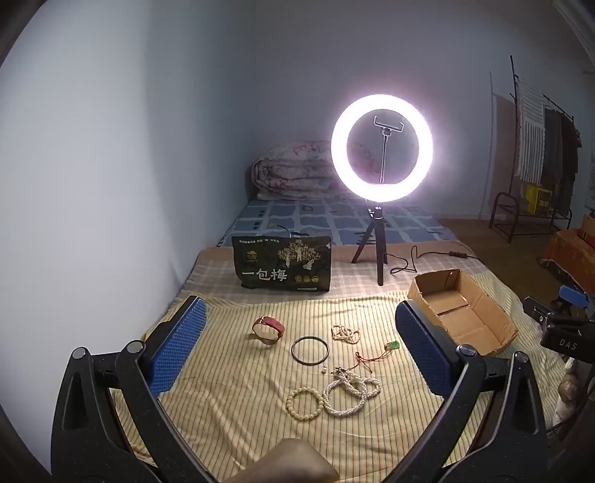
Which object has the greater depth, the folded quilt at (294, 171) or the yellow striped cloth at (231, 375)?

The folded quilt

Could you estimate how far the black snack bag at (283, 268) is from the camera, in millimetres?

Around 548 mm

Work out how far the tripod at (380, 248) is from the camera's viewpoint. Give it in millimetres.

Around 579 mm

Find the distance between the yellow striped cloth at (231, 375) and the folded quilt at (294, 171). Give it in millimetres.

Around 1110 mm

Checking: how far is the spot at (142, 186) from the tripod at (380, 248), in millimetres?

Around 601 mm

